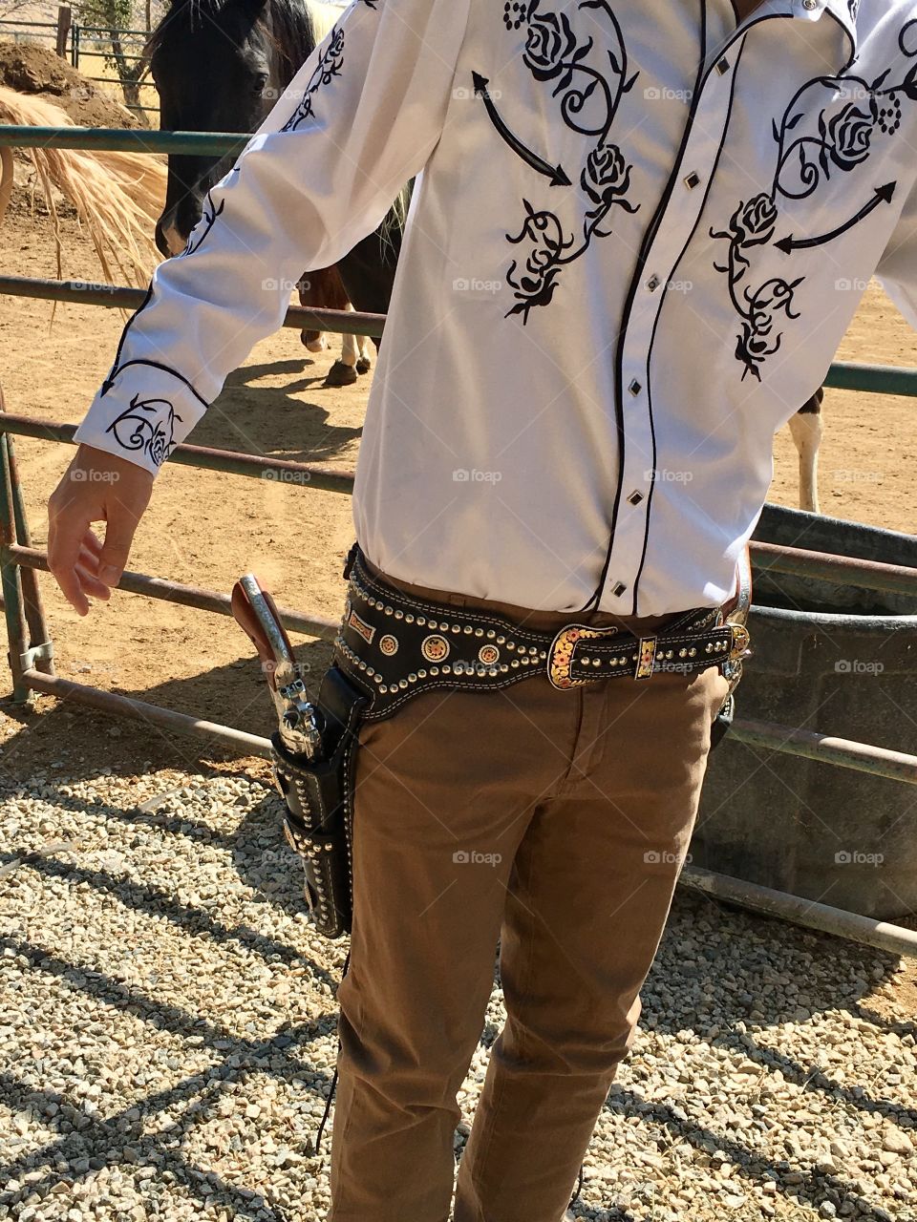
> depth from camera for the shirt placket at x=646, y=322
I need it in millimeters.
1459 mm
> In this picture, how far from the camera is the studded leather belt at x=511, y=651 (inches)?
59.3 in
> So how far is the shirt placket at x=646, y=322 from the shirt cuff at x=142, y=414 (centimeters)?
42.7 cm
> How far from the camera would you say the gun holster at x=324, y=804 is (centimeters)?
158.2 cm
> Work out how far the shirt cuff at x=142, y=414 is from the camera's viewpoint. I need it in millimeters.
1432 mm
